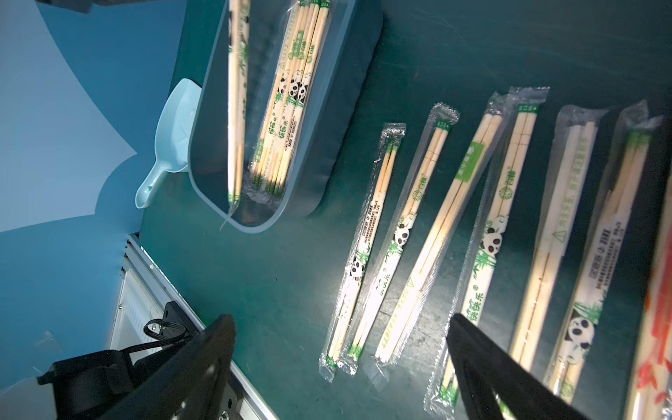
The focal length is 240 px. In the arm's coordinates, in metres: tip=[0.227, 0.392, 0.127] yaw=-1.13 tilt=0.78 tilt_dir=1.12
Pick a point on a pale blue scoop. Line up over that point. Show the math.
Pale blue scoop: pixel (170, 139)
Going straight down, the gripper lands at: (410, 285)
Gap right in the image ≈ -0.389 m
Gap up in the image ≈ 0.181 m
Image right, in the arm's axes = (cos(yaw), sin(yaw)) = (cos(-1.13), sin(-1.13)) = (0.427, -0.904)
Image up, in the arm's axes = (-sin(yaw), cos(yaw)) = (0.904, 0.427)
Move = gap right * image right + gap up * image up = -0.389 * (0.427, -0.904) + 0.181 * (0.904, 0.427) = (-0.002, 0.429) m
Target = tip + move = (0.227, 0.392) + (-0.002, 0.429) = (0.225, 0.821) m
Length of the move = sqrt((-0.002)^2 + 0.429^2) = 0.429 m
Lined up before the move (within 0.02 m)? 0.429 >= 0.02, so no
